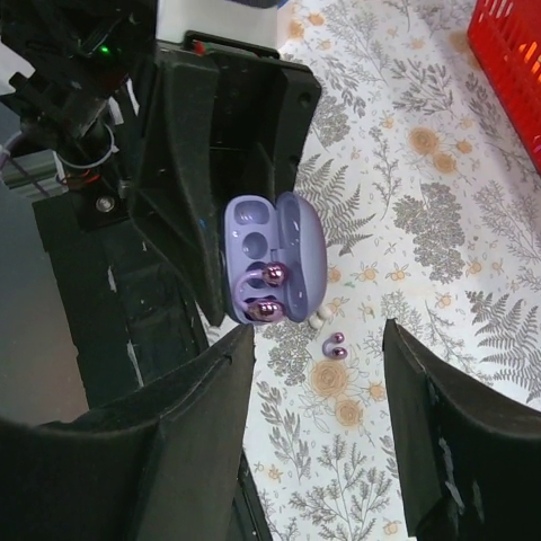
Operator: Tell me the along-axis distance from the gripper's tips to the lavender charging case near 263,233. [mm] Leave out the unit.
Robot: 73
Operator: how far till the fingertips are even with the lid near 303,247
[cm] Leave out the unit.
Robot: 6.0
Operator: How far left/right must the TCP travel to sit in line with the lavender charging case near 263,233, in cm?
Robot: left by 2.8
